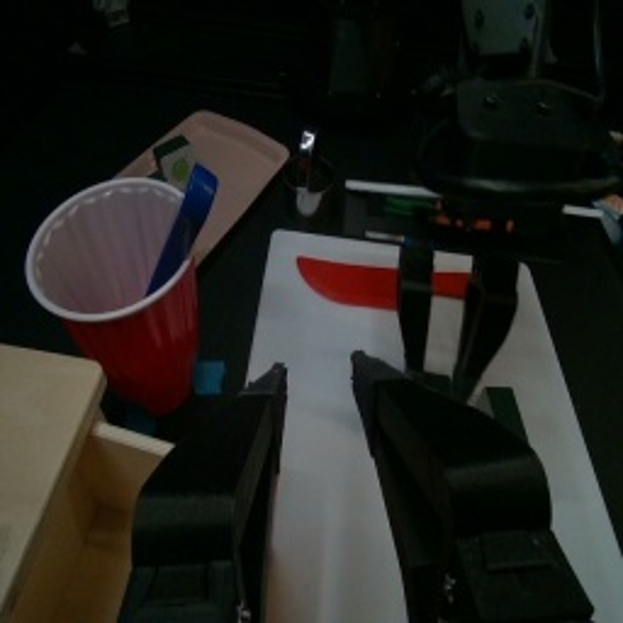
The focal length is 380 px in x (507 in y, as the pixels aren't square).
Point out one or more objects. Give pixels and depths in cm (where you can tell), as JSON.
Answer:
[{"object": "board", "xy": [548, 463]}, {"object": "red toy knife", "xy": [361, 285], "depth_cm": 32.9}, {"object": "red cup", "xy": [115, 288], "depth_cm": 26.3}, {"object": "blue knife", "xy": [183, 220], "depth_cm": 17.9}]

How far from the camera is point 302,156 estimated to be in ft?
1.10

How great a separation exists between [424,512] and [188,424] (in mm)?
195

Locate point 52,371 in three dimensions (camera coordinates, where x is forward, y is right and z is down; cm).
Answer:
(16.8, -11.8, 1.8)

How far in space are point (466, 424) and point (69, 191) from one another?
0.43 metres

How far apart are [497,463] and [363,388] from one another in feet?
0.20

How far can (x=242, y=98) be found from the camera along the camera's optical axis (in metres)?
0.49

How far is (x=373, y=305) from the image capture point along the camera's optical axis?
0.32 meters

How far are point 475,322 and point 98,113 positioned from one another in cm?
47.7

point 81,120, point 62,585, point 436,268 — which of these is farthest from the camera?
point 81,120

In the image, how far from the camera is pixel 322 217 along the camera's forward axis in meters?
0.37

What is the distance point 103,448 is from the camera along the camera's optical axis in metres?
0.17

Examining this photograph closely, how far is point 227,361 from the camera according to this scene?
0.950 feet

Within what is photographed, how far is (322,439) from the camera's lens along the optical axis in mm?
260

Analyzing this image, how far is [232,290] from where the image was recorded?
1.068 feet

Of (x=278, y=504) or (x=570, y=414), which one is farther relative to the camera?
(x=570, y=414)

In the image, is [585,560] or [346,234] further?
[346,234]

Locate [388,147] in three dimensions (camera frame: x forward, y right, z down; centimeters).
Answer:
(44.7, 9.1, -15.3)
